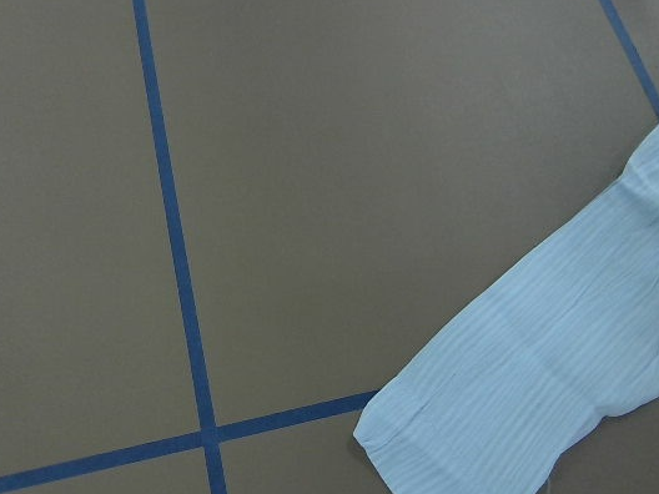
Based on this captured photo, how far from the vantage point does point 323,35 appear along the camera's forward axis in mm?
487

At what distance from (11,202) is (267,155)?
192 millimetres

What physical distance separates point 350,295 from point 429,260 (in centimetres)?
6.5

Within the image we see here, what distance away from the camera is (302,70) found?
1.554 ft

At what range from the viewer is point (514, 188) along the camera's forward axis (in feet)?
1.481

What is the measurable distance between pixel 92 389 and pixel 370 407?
185mm

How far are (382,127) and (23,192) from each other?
0.910 ft

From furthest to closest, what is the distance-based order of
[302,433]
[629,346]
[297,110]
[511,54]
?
[511,54] → [297,110] → [629,346] → [302,433]

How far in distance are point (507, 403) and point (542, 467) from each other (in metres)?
0.044

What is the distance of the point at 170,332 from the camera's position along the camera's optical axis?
39.6 centimetres

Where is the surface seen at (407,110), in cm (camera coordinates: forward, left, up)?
(46.8, -6.2, 10.9)

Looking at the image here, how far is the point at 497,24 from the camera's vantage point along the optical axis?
0.503m

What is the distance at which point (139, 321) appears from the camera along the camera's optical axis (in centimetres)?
39.7

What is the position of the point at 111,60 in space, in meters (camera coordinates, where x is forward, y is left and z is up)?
(0.464, 0.177, 0.152)

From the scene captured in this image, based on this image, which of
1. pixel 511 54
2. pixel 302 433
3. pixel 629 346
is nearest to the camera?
pixel 302 433

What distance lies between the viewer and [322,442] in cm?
38.0

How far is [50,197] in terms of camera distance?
42.1 cm

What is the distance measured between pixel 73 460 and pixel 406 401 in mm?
219

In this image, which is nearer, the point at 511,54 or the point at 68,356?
the point at 68,356

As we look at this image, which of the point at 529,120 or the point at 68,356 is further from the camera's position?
the point at 529,120

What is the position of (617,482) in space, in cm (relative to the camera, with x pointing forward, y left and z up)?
(38.6, -18.7, -15.3)

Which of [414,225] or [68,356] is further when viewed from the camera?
[414,225]

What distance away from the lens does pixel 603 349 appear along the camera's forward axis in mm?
411
